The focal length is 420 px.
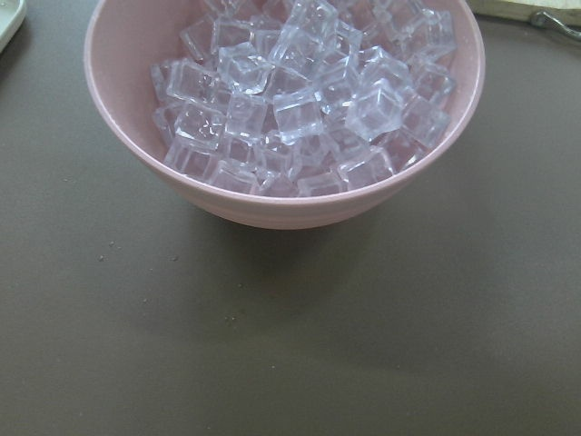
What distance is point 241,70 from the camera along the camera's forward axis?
0.245m

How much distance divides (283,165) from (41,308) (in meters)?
0.166

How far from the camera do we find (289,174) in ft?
0.786

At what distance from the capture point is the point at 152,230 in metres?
0.273

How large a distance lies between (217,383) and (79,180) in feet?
0.541

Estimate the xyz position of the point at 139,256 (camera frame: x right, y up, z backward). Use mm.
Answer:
(-95, -23, -265)

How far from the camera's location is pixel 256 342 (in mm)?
245

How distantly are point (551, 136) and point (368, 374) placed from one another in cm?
22.7

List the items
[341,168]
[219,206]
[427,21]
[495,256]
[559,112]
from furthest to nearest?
1. [559,112]
2. [495,256]
3. [427,21]
4. [341,168]
5. [219,206]

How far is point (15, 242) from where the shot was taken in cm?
26.6

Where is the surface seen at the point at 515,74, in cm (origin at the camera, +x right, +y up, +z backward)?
(18.2, 11.8, -34.2)

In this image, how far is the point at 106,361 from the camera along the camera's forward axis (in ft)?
0.781

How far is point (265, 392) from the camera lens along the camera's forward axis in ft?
0.767

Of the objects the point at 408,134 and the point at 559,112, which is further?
the point at 559,112

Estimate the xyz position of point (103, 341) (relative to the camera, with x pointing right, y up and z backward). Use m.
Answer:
(-0.108, -0.070, -0.243)

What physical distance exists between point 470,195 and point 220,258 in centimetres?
17.6

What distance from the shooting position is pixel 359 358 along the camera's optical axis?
24.3 cm

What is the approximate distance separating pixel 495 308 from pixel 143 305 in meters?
0.213

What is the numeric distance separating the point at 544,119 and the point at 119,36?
11.96 inches

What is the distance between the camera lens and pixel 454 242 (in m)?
0.277

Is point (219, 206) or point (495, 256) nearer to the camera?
point (219, 206)

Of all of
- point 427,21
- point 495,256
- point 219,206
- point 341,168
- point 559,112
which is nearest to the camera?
point 219,206
